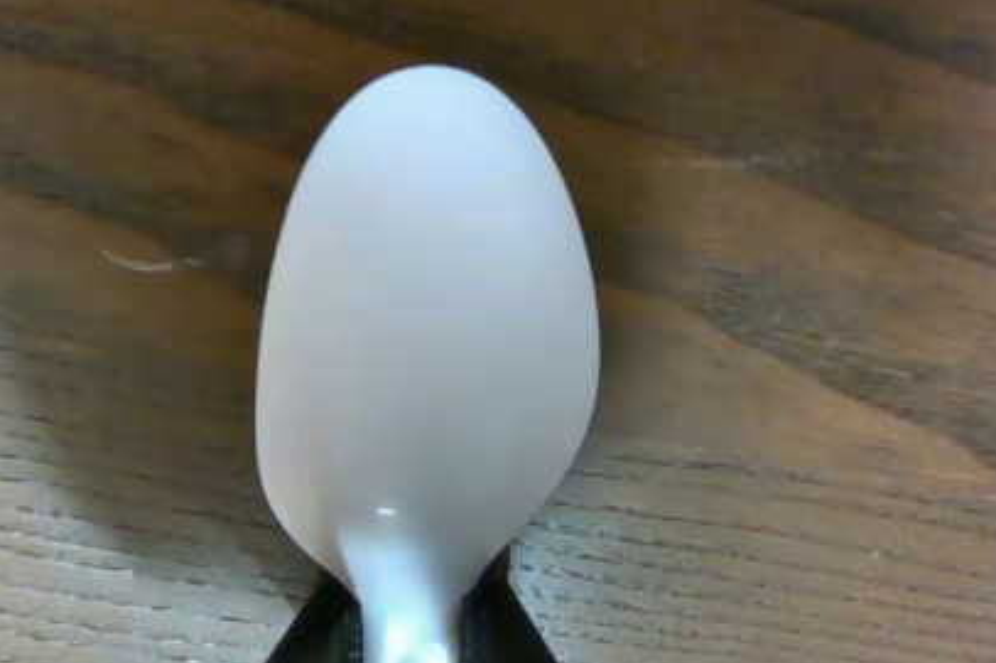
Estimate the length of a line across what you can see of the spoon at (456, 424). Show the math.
Real span: about 3.4 cm
Opposite edges: (258, 417), (584, 430)
Apparent span = sqrt((584 - 258)^2 + (430 - 417)^2) = 326 px
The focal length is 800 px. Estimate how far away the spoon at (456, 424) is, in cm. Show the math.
Distance from the camera = focal length * real span / apparent span = 800 * 3.4 / 326 = 8.3 cm
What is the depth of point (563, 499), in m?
0.09
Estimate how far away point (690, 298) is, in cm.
7.9
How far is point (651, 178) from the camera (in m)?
0.07
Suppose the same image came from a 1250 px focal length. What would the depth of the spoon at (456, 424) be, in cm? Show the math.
Distance from the camera = focal length * real span / apparent span = 1250 * 3.4 / 326 = 13.0 cm
